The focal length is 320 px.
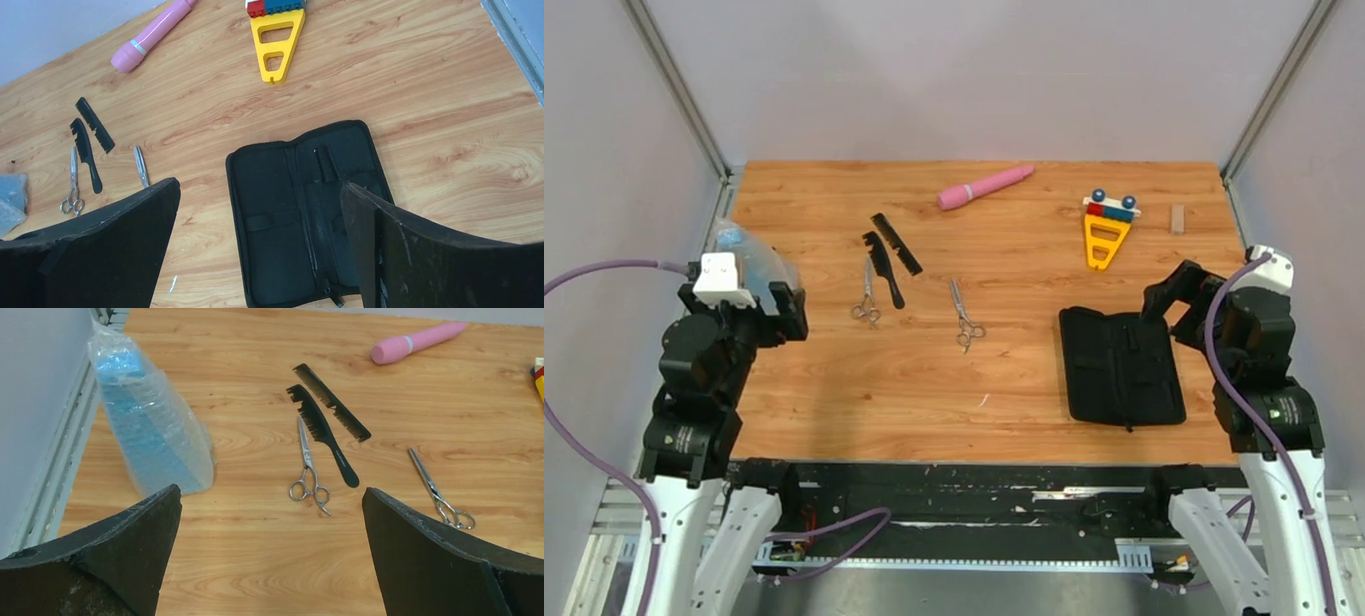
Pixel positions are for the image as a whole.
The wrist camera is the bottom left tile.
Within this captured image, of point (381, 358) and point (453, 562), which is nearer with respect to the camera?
point (453, 562)

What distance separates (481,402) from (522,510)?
8.12 inches

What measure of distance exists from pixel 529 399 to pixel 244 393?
527mm

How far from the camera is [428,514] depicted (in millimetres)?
457

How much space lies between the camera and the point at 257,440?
0.49 metres

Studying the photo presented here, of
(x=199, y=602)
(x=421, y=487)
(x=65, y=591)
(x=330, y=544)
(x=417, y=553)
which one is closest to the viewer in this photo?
(x=65, y=591)

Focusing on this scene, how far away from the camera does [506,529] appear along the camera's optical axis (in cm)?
45.5

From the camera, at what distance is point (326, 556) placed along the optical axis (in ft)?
1.37

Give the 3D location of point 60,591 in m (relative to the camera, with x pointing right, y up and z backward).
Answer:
(-0.043, -0.026, -0.065)

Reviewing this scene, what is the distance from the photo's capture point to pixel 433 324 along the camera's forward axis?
2.210 ft

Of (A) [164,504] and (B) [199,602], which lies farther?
(B) [199,602]

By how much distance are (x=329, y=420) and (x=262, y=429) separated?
111 millimetres

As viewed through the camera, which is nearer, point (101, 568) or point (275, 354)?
point (101, 568)

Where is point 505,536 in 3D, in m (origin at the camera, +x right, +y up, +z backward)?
(0.330, -0.105, -0.450)

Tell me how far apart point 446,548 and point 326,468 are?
402 mm

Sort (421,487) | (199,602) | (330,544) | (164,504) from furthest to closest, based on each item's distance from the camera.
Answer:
(421,487) > (330,544) > (199,602) > (164,504)

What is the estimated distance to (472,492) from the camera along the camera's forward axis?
48.1 cm

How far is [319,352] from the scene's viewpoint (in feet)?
1.97

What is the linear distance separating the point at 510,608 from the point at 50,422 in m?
0.60

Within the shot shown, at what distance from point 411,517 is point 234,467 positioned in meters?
0.38

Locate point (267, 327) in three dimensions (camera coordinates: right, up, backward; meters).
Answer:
(-0.010, 0.262, -0.624)

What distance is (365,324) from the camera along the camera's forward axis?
25.64 inches

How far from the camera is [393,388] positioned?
57.1 centimetres
